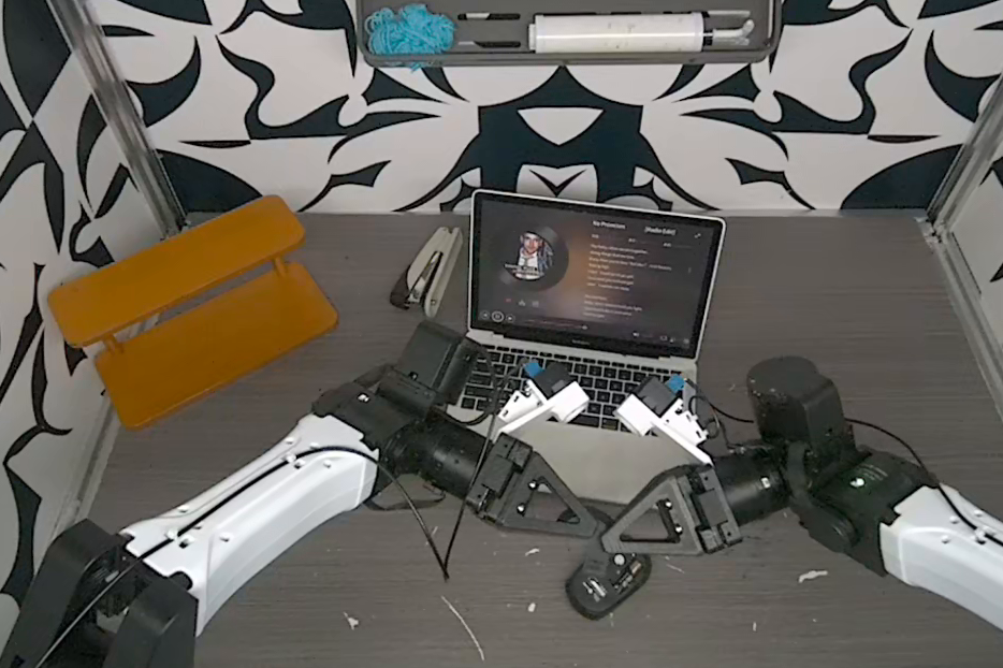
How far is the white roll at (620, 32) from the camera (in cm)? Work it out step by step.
Opposite edges: (528, 32), (711, 32)
True size ≈ 20.4 cm
Size in pixels = 711 - 528 = 183 px
Focal length ≈ 810 px
Distance = focal length * true size / size in pixels = 810 * 20.4 / 183 = 90.3 cm
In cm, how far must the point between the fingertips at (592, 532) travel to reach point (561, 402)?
11.0
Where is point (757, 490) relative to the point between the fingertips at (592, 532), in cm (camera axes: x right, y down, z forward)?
13.2, -3.8, -1.5
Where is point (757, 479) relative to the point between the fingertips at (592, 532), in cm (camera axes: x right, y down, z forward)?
13.3, -4.6, -1.2
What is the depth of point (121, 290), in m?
0.953
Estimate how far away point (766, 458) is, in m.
0.671
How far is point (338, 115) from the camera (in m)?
1.126
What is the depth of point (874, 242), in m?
1.214
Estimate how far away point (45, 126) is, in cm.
95.0
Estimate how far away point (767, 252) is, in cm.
122.1
